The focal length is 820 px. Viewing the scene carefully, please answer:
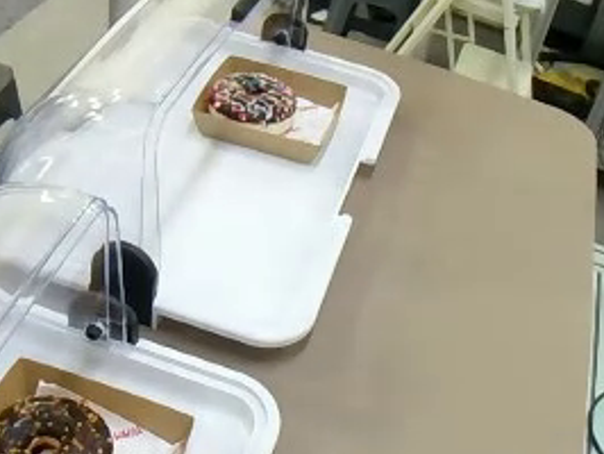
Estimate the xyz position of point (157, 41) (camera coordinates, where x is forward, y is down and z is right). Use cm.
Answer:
(67.0, -15.6, -11.9)

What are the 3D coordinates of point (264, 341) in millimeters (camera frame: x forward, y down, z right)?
(642, 89, -30)

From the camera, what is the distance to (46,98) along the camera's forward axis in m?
0.632

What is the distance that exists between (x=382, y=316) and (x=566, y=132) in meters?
0.438

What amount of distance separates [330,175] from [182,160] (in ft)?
0.491

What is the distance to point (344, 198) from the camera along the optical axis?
32.59 inches

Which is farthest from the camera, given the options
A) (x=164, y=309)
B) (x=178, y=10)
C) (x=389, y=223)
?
(x=389, y=223)

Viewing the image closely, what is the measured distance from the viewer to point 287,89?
0.898 metres

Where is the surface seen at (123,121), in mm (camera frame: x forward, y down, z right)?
(574, -77, -126)

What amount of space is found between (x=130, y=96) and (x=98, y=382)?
0.690ft

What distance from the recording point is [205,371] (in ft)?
1.996

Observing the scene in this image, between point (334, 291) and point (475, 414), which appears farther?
point (334, 291)

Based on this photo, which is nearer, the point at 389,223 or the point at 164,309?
the point at 164,309

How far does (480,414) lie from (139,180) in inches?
13.04

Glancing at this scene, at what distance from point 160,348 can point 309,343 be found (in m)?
0.132

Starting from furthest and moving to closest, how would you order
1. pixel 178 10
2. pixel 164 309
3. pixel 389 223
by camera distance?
pixel 389 223 > pixel 178 10 > pixel 164 309

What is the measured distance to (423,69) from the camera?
105.0 centimetres

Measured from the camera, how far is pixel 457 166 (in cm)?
90.4

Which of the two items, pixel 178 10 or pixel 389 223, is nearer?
pixel 178 10

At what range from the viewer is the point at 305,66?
95.6 cm

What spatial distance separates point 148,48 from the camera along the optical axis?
26.06 inches

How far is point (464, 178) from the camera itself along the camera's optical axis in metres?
0.892

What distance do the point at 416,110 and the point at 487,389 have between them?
40.7 cm
